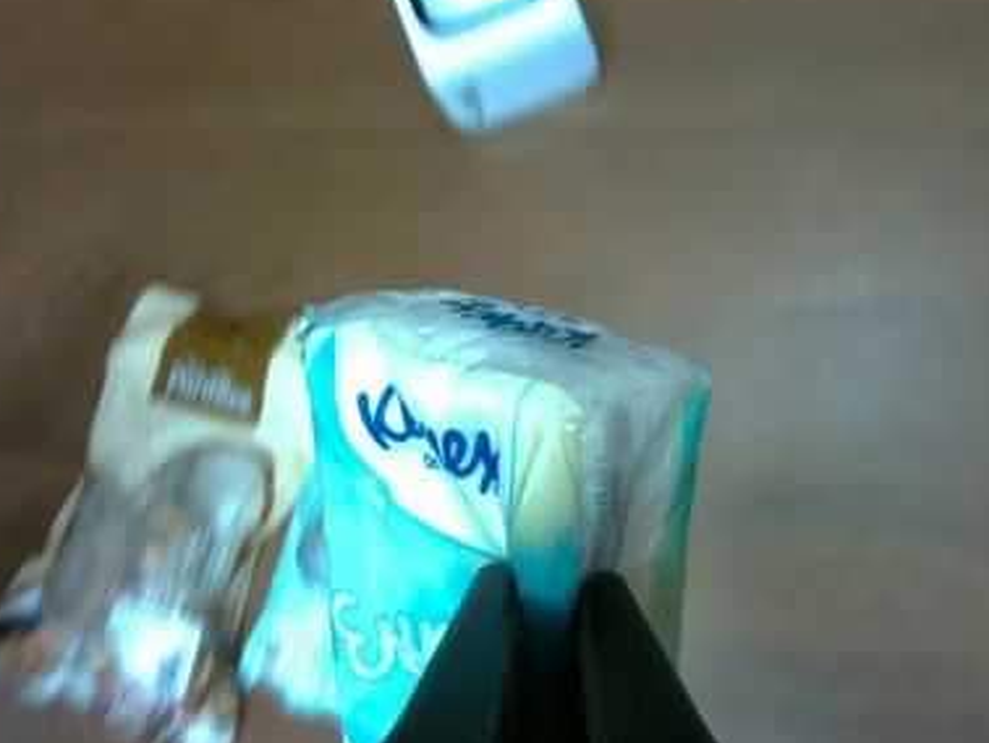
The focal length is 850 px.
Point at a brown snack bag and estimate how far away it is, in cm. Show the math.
Location: (105, 637)
Edge pixels: (92, 709), (231, 317)
Size in the image = √((231 - 92)² + (709 - 317)²) = 416 px
Actual size ≈ 21.5 cm
Distance from the camera = focal length · actual size / size in the image = 850 · 21.5 / 416 = 43.9 cm
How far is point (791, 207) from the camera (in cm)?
44.4
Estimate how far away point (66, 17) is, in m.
0.59
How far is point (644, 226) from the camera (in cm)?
46.0
